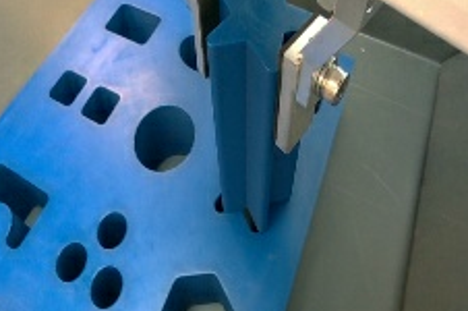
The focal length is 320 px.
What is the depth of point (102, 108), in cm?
25.4
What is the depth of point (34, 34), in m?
0.34
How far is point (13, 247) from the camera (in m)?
0.20
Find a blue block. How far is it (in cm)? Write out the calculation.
Pixel: (100, 227)
Edge pixels: (11, 107), (286, 302)
Size in the image = √((286 − 11)² + (302 − 107)²) = 337 px
Real size ≈ 22.1 cm
Depth = focal length × real size ÷ size in the image = 320 × 22.1 ÷ 337 = 21.0 cm
